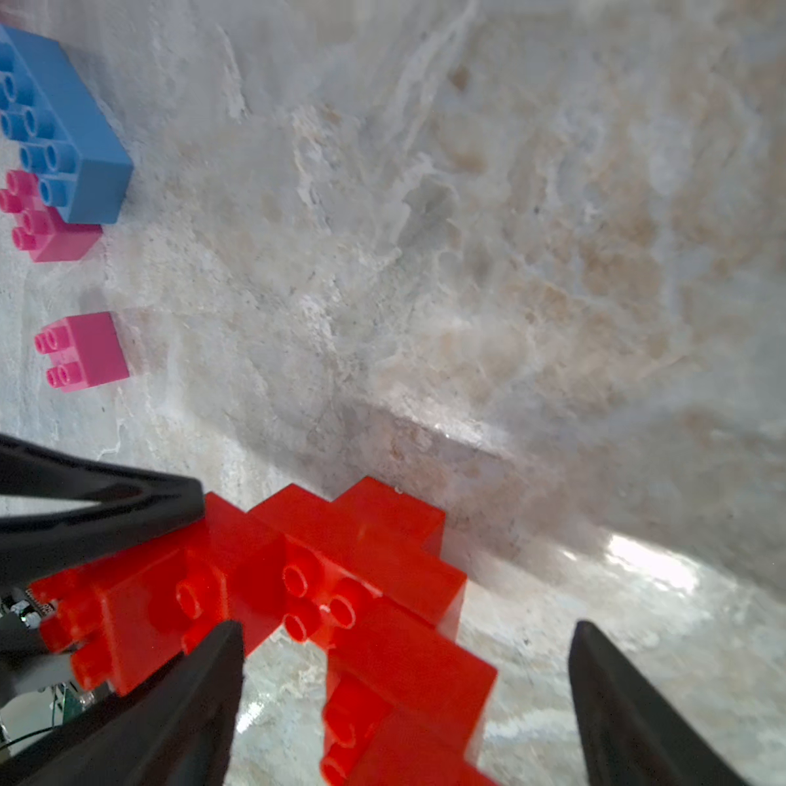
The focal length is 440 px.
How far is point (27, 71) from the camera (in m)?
0.165
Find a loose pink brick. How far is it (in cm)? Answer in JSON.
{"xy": [84, 350], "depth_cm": 20.5}
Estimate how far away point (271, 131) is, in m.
0.137
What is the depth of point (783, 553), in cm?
9.5
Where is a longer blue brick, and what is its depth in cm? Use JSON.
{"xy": [57, 129], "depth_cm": 16.5}
